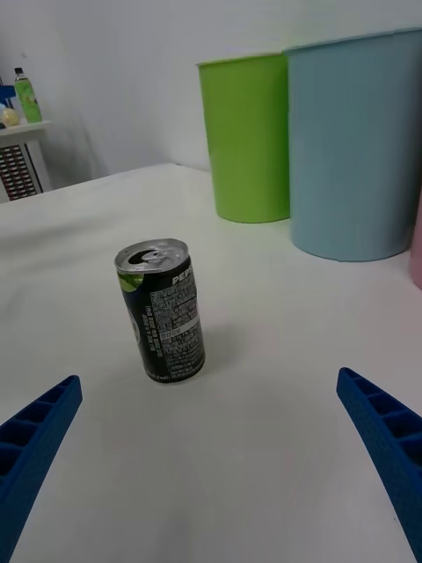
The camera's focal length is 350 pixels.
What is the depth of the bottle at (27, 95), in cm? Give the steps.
Real size ≈ 7.2 cm
Edges: (18, 98), (34, 93)
Size in pixels = √((34 − 18)² + (98 − 93)²) = 17 px
Depth = focal length × real size ÷ size in pixels = 350 × 7.2 ÷ 17 = 148.2 cm
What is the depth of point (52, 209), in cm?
72.2
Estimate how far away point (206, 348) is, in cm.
30.4
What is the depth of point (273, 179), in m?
0.50
